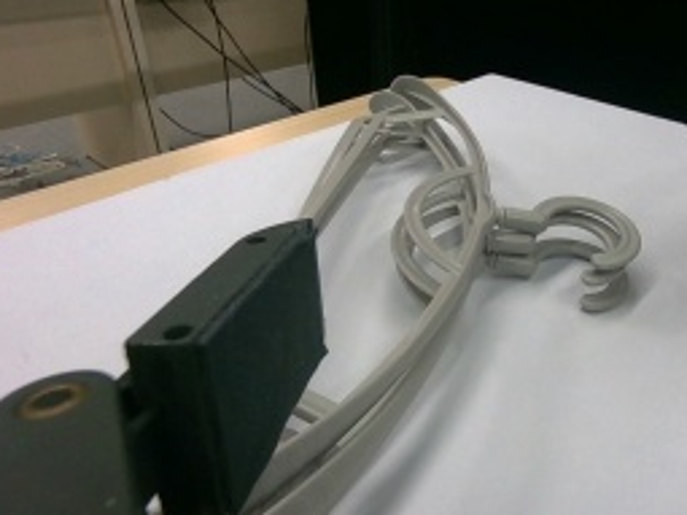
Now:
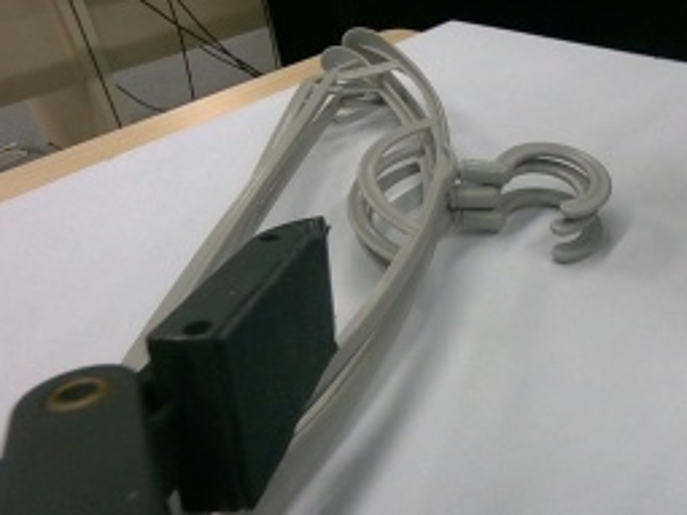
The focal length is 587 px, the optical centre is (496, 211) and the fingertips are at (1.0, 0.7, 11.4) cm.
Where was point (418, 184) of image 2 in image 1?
[457, 226]
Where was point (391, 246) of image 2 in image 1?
[431, 282]
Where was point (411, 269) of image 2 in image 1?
[450, 307]
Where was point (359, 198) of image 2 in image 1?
[403, 233]
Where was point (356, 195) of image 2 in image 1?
[401, 230]
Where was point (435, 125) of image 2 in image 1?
[476, 172]
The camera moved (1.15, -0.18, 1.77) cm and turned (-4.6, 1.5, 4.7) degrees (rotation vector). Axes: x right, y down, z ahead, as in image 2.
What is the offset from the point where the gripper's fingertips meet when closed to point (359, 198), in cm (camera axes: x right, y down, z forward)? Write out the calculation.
Same point in image 1: (403, 233)
Lens distortion: small
Without the rotation = (403, 233) rotated by (4.6, -1.5, -4.7) degrees = (387, 194)
Parallax in x = 387 − 359 = 28 px
Pixels from centre = 387 − 496 = -109 px
Depth = (focal length × move right − pixels from centre × move ahead) / parallax = (587 × 1.15 − (-109) × 1.77) / 28 = (675.05 − (-192.93)) / 28 = 867.98 / 28 = 31.0 cm
Right of the camera = (x − centre x) × depth / focal length = (359 − 496) × 31.0 / 587 = -7.2 cm
Down from the camera = (y − centre y) × depth / focal length = (198 − 211) × 31.0 / 587 = -0.7 cm
Offset = (right, down, depth) − fingertips = (-7.2, -0.7, 31.0) − (1.0, 0.7, 11.4) = (-8.2, -1.4, 19.6) cm
Is that point where the fingertips would close? no
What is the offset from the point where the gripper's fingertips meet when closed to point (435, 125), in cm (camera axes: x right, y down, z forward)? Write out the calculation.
Same point in image 1: (476, 172)
Lens distortion: small
Without the rotation = (476, 172) rotated by (4.6, -1.5, -4.7) degrees = (455, 127)
Parallax in x = 455 − 435 = 20 px
Pixels from centre = 455 − 496 = -41 px
Depth = (focal length × move right − pixels from centre × move ahead) / parallax = (587 × 1.15 − (-41) × 1.77) / 20 = (675.05 − (-72.57)) / 20 = 747.62 / 20 = 37.4 cm
Right of the camera = (x − centre x) × depth / focal length = (435 − 496) × 37.4 / 587 = -3.9 cm
Down from the camera = (y − centre y) × depth / focal length = (125 − 211) × 37.4 / 587 = -5.5 cm
Offset = (right, down, depth) − fingertips = (-3.9, -5.5, 37.4) − (1.0, 0.7, 11.4) = (-4.9, -6.2, 26.0) cm
Is that point where the fingertips would close? no
